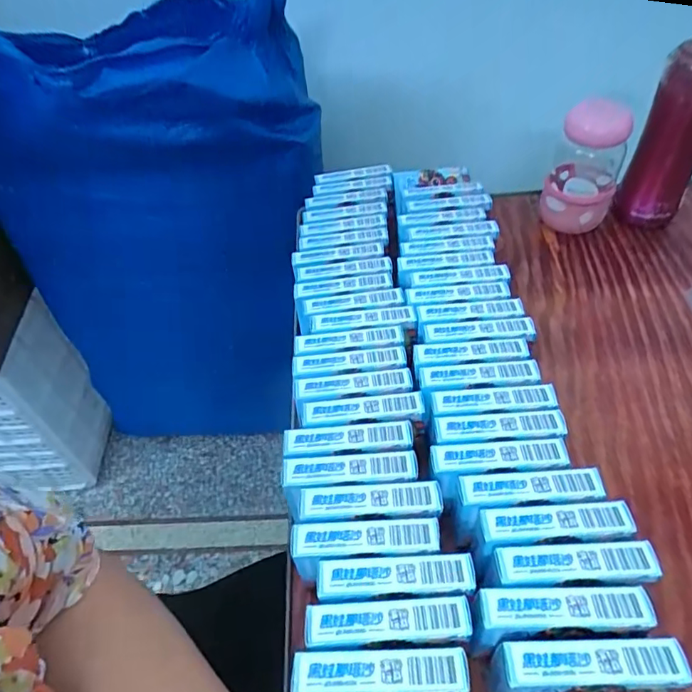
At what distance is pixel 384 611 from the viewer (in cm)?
29.2

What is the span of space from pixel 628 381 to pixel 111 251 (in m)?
0.84

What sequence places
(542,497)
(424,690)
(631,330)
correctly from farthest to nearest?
(631,330) > (542,497) > (424,690)

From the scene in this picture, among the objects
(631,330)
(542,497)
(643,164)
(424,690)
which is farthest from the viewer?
(643,164)

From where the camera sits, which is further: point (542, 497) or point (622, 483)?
point (622, 483)

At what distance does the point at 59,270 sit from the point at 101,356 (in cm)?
24.4

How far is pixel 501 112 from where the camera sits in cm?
91.8

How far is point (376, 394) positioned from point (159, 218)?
621mm

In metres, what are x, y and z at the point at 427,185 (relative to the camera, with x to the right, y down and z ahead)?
(0.097, -0.191, 0.614)

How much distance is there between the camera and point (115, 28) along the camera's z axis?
586 millimetres

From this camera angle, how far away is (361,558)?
12.34 inches

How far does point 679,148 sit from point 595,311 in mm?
199

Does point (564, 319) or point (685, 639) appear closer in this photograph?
point (685, 639)

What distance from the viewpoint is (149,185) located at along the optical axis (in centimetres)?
77.1

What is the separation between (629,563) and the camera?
11.81 inches

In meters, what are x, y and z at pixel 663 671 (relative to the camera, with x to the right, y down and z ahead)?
(0.162, 0.166, 0.263)

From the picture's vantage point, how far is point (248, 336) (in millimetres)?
1135

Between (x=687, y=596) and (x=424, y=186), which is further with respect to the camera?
(x=424, y=186)

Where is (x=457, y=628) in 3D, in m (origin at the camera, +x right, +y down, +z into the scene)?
(0.061, 0.155, 0.283)

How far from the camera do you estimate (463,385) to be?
0.40 metres

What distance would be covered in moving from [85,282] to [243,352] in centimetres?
35.0

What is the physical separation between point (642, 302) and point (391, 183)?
0.983 feet

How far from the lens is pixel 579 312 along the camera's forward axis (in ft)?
1.69
